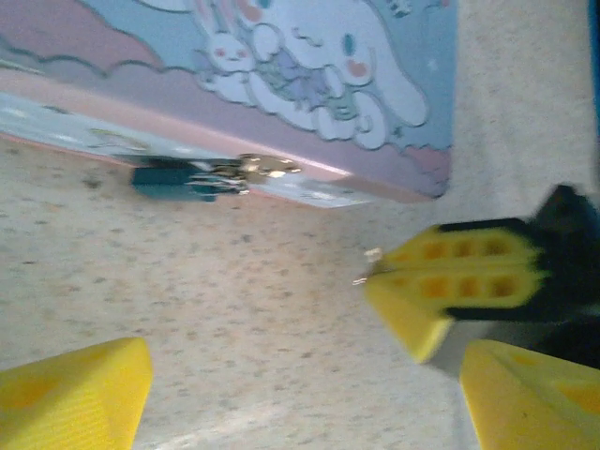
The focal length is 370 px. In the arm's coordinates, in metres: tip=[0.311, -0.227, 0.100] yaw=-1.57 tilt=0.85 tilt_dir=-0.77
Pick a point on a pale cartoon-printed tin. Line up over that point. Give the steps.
Pale cartoon-printed tin: at (309, 66)
Going straight down, the gripper lands at: (183, 316)
Error right in the picture ≈ 0.011 m
Error up in the picture ≈ 0.087 m
Picture right, in the arm's axes = (cos(yaw), sin(yaw)) = (cos(-1.57), sin(-1.57)) = (0.001, -1.000)
Picture up, in the arm's axes = (-sin(yaw), cos(yaw)) = (1.000, 0.001)
Move = error right · picture right + error up · picture up = 0.011 · (0.001, -1.000) + 0.087 · (1.000, 0.001) = (0.087, -0.011) m
Goal = tip + move = (0.311, -0.227) + (0.087, -0.011) = (0.398, -0.238) m
Length of the move = √(0.087² + (-0.011)²) = 0.088 m
Lined up before the move (within 0.02 m)? 0.088 ≥ 0.02, so no
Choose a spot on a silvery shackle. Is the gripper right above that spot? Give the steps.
Silvery shackle: at (263, 169)
Going straight down, the gripper lands at: (183, 316)
Error right in the picture ≈ 0.006 m
Error up in the picture ≈ 0.057 m
Picture right, in the arm's axes = (cos(yaw), sin(yaw)) = (cos(-1.57), sin(-1.57)) = (0.001, -1.000)
Picture up, in the arm's axes = (-sin(yaw), cos(yaw)) = (1.000, 0.001)
Move = error right · picture right + error up · picture up = 0.006 · (0.001, -1.000) + 0.057 · (1.000, 0.001) = (0.057, -0.006) m
Goal = tip + move = (0.311, -0.227) + (0.057, -0.006) = (0.368, -0.233) m
Length of the move = √(0.057² + (-0.006)²) = 0.057 m
Lined up (within 0.02 m)? 0.057 ≥ 0.02, so no
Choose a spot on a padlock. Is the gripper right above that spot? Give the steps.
Padlock: at (179, 179)
Going straight down, the gripper lands at: (183, 316)
Error right in the picture ≈ -0.013 m
Error up in the picture ≈ 0.056 m
Picture right, in the arm's axes = (cos(yaw), sin(yaw)) = (cos(-1.57), sin(-1.57)) = (0.001, -1.000)
Picture up, in the arm's axes = (-sin(yaw), cos(yaw)) = (1.000, 0.001)
Move = error right · picture right + error up · picture up = -0.013 · (0.001, -1.000) + 0.056 · (1.000, 0.001) = (0.056, 0.013) m
Goal = tip + move = (0.311, -0.227) + (0.056, 0.013) = (0.367, -0.214) m
Length of the move = √(0.056² + 0.013²) = 0.057 m
Lined up (within 0.02 m)? 0.057 ≥ 0.02, so no
